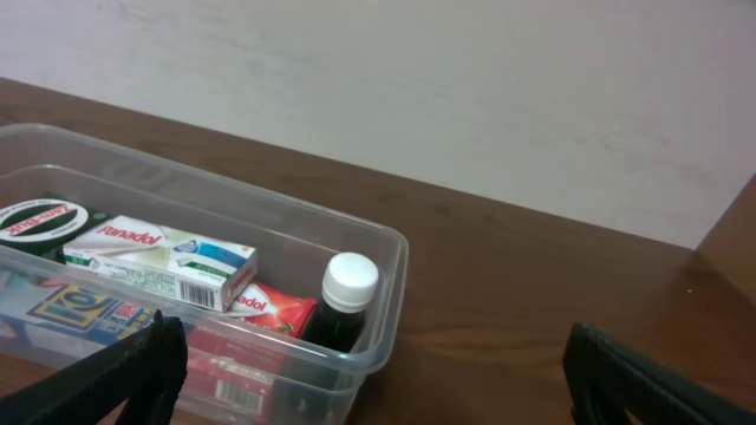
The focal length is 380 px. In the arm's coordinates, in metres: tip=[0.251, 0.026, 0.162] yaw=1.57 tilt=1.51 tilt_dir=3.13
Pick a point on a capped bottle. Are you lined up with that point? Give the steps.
Capped bottle: at (345, 300)
Spot straight below the gripper: below the image
Offset right in the image ≈ -0.003 m
Offset up in the image ≈ 0.102 m
Image right, in the arm's axes = (cos(yaw), sin(yaw)) = (cos(1.57), sin(1.57)) = (0.001, 1.000)
Image up, in the arm's axes = (-sin(yaw), cos(yaw)) = (-1.000, 0.001)
Move = offset right × image right + offset up × image up = -0.003 × (0.001, 1.000) + 0.102 × (-1.000, 0.001) = (-0.102, -0.003) m
Target = tip + move = (0.251, 0.026) + (-0.102, -0.003) = (0.149, 0.023) m
Distance to move = √((-0.102)² + (-0.003)²) = 0.102 m
Lined up (within 0.02 m)? 0.102 ≥ 0.02, so no
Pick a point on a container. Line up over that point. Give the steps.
Container: at (390, 253)
Spot straight below the gripper: below the image
Offset right in the image ≈ 0.026 m
Offset up in the image ≈ 0.169 m
Image right, in the arm's axes = (cos(yaw), sin(yaw)) = (cos(1.57), sin(1.57)) = (0.001, 1.000)
Image up, in the arm's axes = (-sin(yaw), cos(yaw)) = (-1.000, 0.001)
Move = offset right × image right + offset up × image up = 0.026 × (0.001, 1.000) + 0.169 × (-1.000, 0.001) = (-0.169, 0.026) m
Target = tip + move = (0.251, 0.026) + (-0.169, 0.026) = (0.082, 0.052) m
Distance to move = √((-0.169)² + 0.026²) = 0.171 m
Lined up already (within 0.02 m)? 0.171 ≥ 0.02, so no
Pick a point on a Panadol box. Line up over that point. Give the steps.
Panadol box: at (160, 259)
Spot straight below the gripper: below the image
Offset right in the image ≈ -0.131 m
Offset up in the image ≈ 0.146 m
Image right, in the arm's axes = (cos(yaw), sin(yaw)) = (cos(1.57), sin(1.57)) = (0.001, 1.000)
Image up, in the arm's axes = (-sin(yaw), cos(yaw)) = (-1.000, 0.001)
Move = offset right × image right + offset up × image up = -0.131 × (0.001, 1.000) + 0.146 × (-1.000, 0.001) = (-0.146, -0.131) m
Target = tip + move = (0.251, 0.026) + (-0.146, -0.131) = (0.105, -0.105) m
Distance to move = √((-0.146)² + (-0.131)²) = 0.196 m
Lined up already (within 0.02 m)? 0.196 ≥ 0.02, so no
